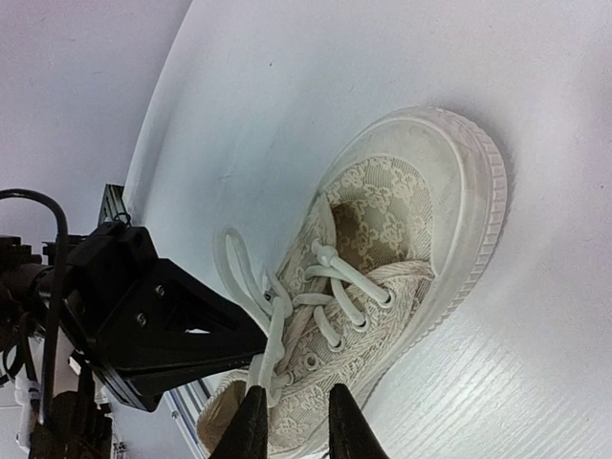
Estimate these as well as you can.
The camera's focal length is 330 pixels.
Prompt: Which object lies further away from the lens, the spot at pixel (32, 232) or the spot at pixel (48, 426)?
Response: The spot at pixel (32, 232).

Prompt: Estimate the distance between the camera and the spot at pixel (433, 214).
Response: 12.4 centimeters.

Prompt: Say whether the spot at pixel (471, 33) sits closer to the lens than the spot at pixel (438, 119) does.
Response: No.

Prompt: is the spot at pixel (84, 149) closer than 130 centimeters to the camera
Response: Yes.

